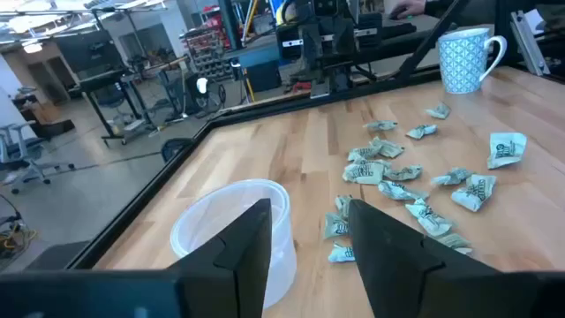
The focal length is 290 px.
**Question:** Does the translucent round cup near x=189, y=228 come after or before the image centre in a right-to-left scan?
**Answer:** after

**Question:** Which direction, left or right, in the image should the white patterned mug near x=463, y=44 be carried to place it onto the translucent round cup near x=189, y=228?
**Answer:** left

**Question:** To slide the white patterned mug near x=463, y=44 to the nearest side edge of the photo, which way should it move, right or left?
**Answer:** right

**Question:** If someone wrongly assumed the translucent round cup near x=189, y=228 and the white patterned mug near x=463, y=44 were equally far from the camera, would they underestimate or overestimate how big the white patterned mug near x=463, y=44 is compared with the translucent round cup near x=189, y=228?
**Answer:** underestimate

